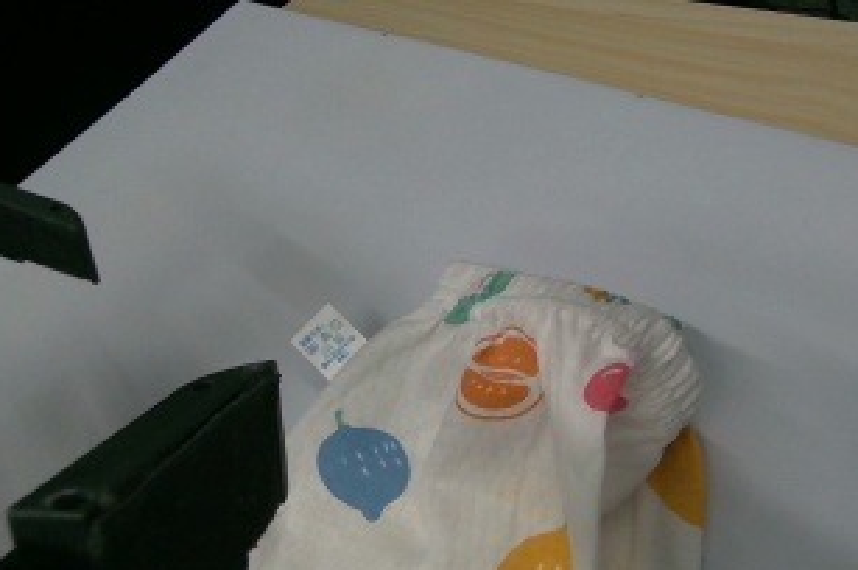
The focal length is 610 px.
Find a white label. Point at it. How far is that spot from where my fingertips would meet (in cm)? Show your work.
Where the fingertips would meet: pixel (567, 370), depth ≈ 11.2 cm
White label: pixel (328, 342), depth ≈ 23.4 cm
Ahead = object depth - fingertip depth = 23.4 - 11.2 = 12.2 cm
Right of the fingertips ≈ -8.2 cm
Down from the fingertips ≈ -0.4 cm
Straight-line distance = sqrt(ahead^2 + right^2 + down^2) = sqrt(12.2^2 + (-8.2)^2 + (-0.4)^2) = 14.7 cm
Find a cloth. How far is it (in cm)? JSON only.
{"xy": [482, 543], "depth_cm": 16.4}
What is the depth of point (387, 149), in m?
0.32
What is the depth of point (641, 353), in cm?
15.9
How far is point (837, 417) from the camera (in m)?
0.17
